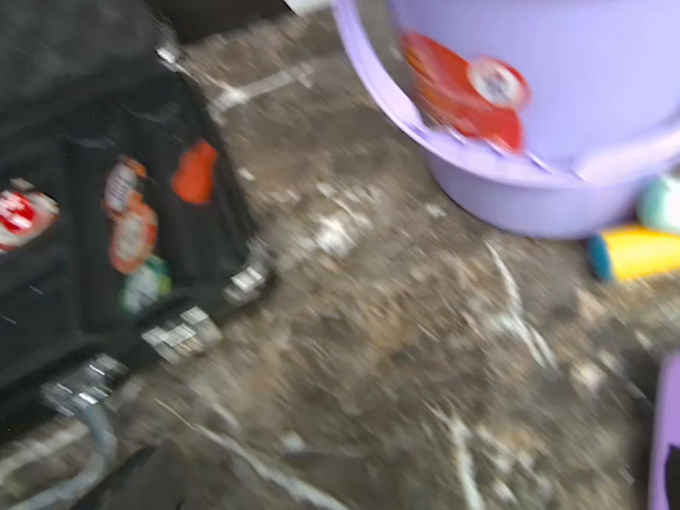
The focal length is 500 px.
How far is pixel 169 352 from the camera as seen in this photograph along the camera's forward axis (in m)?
0.276

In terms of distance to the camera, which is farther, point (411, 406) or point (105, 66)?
point (105, 66)

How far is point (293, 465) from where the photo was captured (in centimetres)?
25.1

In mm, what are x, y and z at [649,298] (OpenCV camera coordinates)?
(163, 22, 244)

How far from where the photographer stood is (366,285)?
29.0 centimetres

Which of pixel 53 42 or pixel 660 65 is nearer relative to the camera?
pixel 660 65

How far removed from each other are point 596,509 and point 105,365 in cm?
22.6

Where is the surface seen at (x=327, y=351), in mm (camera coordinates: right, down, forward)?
(-4, 45, 275)

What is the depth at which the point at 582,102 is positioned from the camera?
0.594ft

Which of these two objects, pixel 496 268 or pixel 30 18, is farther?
pixel 30 18

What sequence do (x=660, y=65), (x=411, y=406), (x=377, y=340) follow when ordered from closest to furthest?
1. (x=660, y=65)
2. (x=411, y=406)
3. (x=377, y=340)

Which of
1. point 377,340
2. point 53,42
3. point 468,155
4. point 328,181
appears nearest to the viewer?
point 468,155

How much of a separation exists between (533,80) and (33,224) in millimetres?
315

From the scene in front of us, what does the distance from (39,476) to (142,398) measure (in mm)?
51

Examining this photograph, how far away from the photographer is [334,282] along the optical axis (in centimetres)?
29.6

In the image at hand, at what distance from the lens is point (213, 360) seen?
289mm

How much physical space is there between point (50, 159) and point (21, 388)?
0.571ft

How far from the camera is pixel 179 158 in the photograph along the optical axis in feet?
1.189

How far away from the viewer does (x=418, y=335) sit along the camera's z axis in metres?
0.267

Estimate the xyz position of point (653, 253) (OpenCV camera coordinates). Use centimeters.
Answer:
(16.0, 0.0, 23.3)

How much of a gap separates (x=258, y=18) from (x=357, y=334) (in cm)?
34.1

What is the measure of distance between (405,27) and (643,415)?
0.198 metres

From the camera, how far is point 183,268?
0.301 metres
